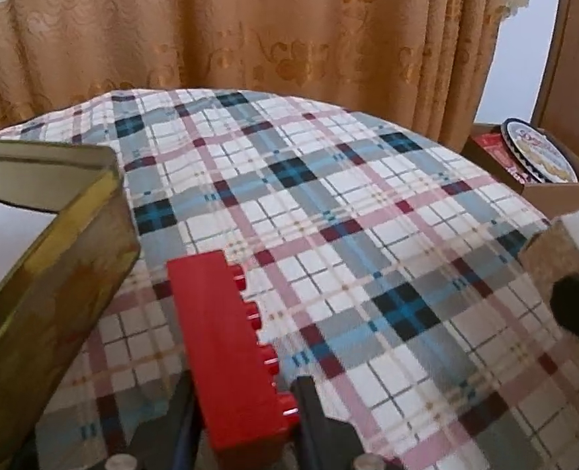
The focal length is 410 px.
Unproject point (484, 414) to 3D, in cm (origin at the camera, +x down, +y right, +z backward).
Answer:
(6.2, 7.3, -12.5)

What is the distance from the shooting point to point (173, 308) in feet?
0.524

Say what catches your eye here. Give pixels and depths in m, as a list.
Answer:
- red studded plastic brick (229, 351): 0.100 m
- open gold tin (45, 336): 0.117 m

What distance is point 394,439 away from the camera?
0.121 m

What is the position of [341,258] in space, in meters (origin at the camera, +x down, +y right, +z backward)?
(0.010, 0.024, -0.184)

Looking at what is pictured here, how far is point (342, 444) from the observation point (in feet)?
0.268

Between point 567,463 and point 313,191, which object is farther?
point 313,191

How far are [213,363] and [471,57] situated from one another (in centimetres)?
74.5

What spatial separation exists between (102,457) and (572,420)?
175mm

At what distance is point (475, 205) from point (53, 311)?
0.212m

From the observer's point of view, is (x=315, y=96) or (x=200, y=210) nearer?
(x=200, y=210)

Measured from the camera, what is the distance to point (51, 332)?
12.1 cm

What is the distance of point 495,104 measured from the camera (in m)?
0.987

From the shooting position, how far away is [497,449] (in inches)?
4.48

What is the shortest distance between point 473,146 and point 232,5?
0.625 metres

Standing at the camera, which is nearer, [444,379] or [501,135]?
[444,379]

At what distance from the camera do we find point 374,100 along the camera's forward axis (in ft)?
2.336

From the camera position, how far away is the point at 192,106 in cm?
29.2
